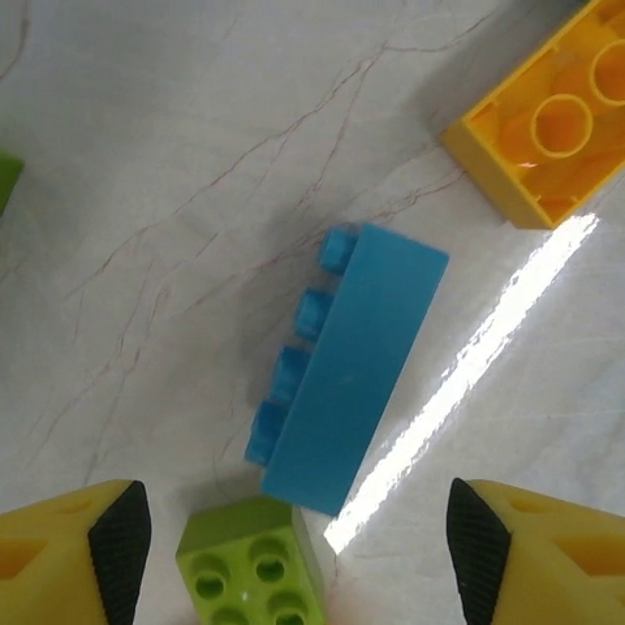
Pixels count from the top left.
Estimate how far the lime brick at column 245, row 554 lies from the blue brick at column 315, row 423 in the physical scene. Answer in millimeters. 46 mm
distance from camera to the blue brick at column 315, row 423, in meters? 0.11 m
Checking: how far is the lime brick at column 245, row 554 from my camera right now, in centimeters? 13 cm
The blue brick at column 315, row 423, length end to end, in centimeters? 6 cm
